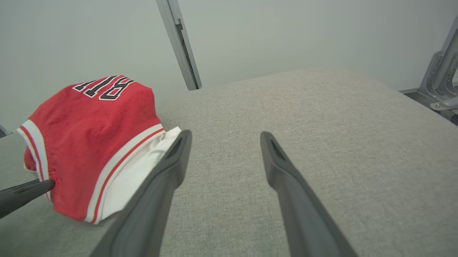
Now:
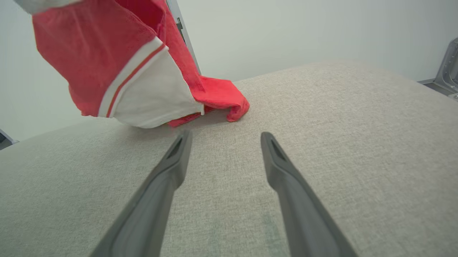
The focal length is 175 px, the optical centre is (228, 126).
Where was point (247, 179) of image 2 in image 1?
[238, 168]
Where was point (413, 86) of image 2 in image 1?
[391, 93]
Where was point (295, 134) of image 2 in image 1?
[282, 131]
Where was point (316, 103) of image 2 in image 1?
[303, 105]
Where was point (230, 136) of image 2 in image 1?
[224, 131]
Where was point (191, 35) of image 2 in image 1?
[191, 36]
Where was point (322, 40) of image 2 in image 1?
[315, 47]
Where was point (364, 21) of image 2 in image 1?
[355, 31]
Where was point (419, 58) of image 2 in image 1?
[405, 68]
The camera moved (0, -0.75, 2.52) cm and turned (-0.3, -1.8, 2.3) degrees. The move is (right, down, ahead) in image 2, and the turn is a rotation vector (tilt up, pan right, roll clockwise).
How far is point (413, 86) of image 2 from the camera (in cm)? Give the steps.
In image 1: (391, 93)
Lens distortion: too large to triangulate
Depth by eye ≈ 25.2 cm
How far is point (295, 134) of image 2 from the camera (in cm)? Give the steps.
In image 1: (282, 131)
Lens distortion: small
Corrected for the turn = (282, 131) rotated by (0.3, 1.8, -2.3) degrees = (288, 128)
Shift in x = 288 - 295 = -7 px, too small to triangulate
Depth by eye ≈ 21.8 cm
